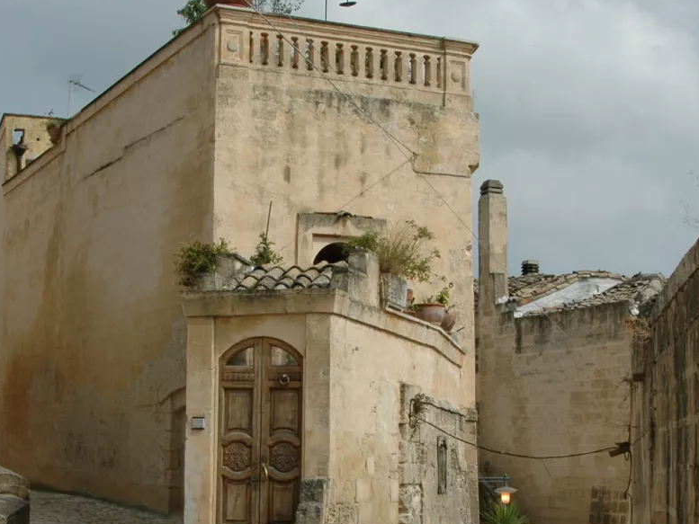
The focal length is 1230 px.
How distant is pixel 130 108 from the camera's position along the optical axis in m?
19.3

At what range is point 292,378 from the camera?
11902 millimetres

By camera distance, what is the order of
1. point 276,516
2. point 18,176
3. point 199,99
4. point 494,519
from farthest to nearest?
point 18,176 → point 494,519 → point 199,99 → point 276,516

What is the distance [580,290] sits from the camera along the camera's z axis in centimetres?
2611

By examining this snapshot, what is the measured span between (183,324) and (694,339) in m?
9.94

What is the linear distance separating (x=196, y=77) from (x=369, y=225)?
10.5ft

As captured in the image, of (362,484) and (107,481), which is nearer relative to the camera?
(362,484)

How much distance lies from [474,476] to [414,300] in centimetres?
265

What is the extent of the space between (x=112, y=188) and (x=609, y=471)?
32.2ft

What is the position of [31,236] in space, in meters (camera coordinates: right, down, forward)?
(-6.21, -0.50, 23.68)

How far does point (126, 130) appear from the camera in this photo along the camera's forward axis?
19380 millimetres

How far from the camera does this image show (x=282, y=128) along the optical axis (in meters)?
17.2

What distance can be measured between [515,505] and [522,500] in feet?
1.40

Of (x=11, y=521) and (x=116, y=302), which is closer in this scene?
(x=11, y=521)

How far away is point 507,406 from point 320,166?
8.54 metres

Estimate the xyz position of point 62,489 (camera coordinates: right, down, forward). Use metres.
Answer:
(-4.87, 3.87, 20.45)

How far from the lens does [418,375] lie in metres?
14.1

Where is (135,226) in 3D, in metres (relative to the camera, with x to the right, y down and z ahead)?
(-3.28, -0.54, 18.69)

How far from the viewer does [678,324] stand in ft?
28.0

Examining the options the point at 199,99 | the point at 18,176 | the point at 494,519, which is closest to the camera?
the point at 199,99

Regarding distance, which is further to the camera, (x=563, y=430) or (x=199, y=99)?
(x=563, y=430)

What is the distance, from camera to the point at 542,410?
23.3m

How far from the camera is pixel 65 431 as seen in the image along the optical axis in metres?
20.5
